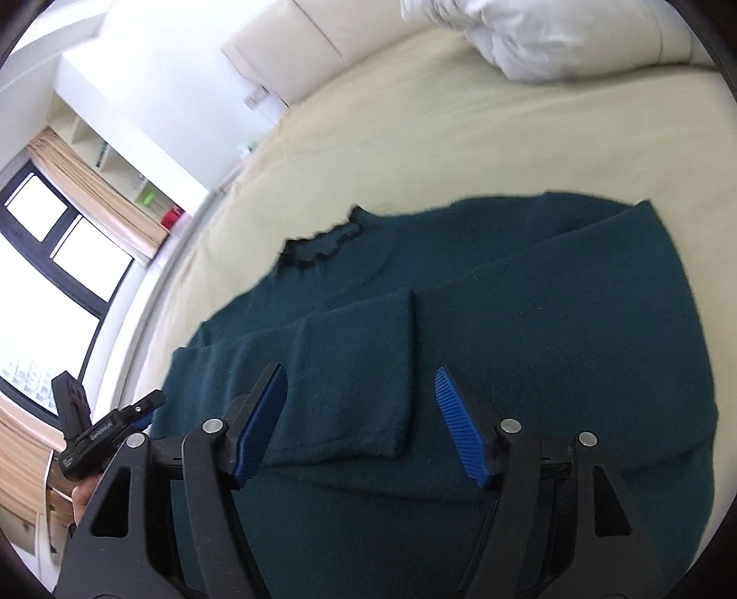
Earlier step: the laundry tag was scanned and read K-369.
1. I need to know: is the point at <347, 344> nearer the camera than the point at <523, 280> is?
no
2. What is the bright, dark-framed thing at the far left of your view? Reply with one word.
Window
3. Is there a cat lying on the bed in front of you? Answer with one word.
No
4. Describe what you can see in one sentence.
A dark teal garment lies partly folded on a bed with a cream sheet, with my gripper's two blue-tipped fingers in front of it and a window on the left.
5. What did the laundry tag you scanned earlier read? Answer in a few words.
It read K-369.
6. I want to know how far the sweater @ <530, 323> is from the camera. Report lengths in mm.
about 108 millimeters
